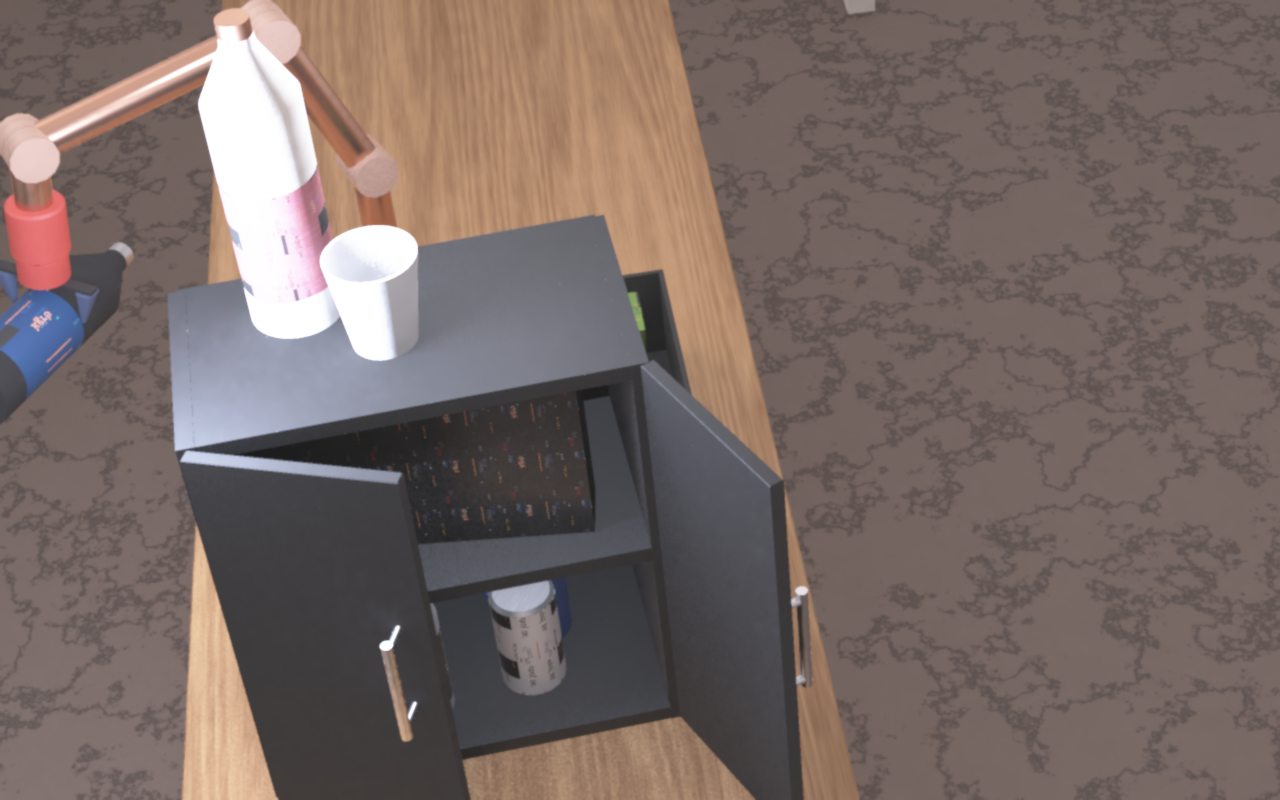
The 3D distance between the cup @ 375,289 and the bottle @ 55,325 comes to 0.8m.
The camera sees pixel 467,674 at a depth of 2.4m.
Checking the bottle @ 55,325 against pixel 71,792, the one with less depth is the bottle @ 55,325.
